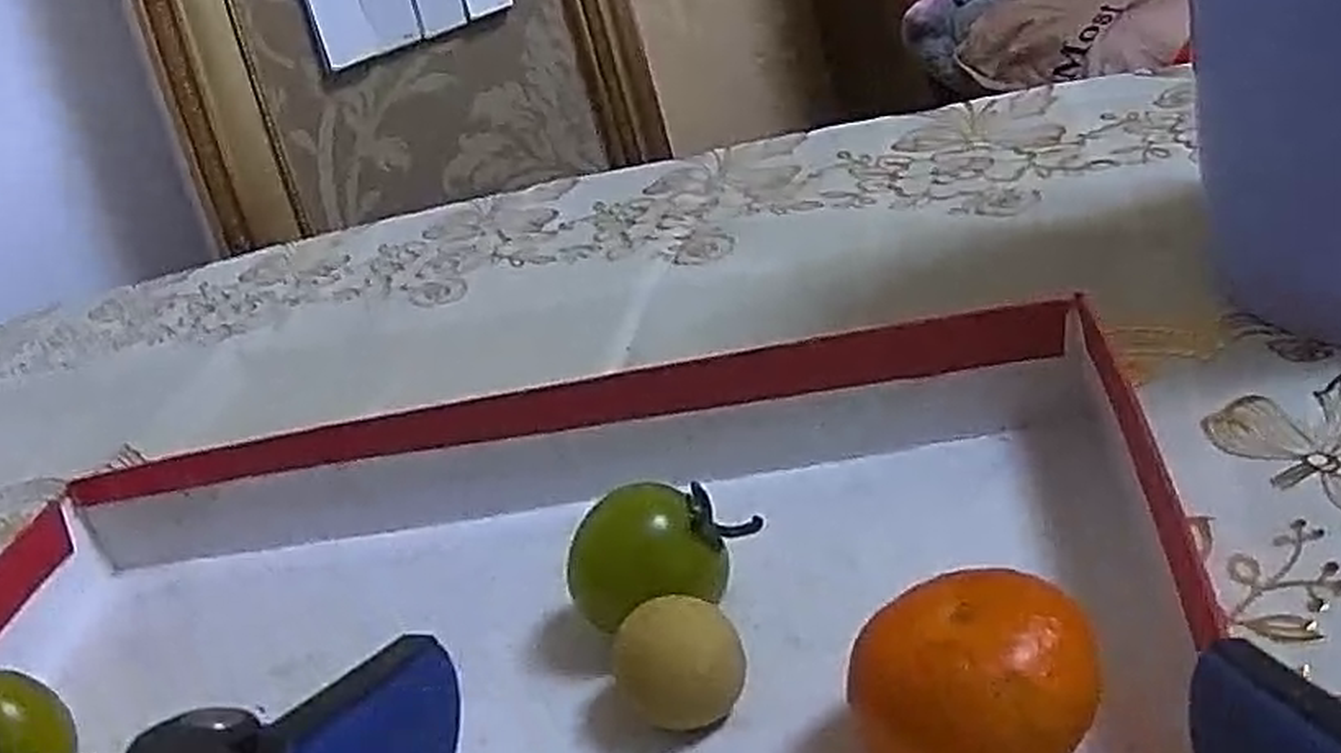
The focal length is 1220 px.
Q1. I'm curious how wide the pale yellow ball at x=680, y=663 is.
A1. Approximately 0.027 meters.

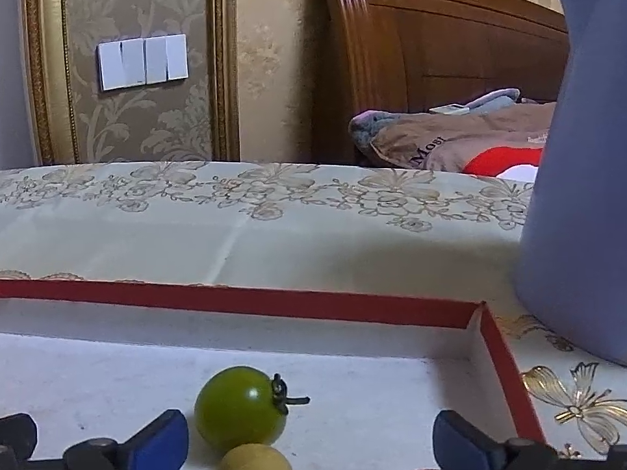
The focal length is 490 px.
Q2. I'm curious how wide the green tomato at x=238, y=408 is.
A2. Approximately 0.034 meters.

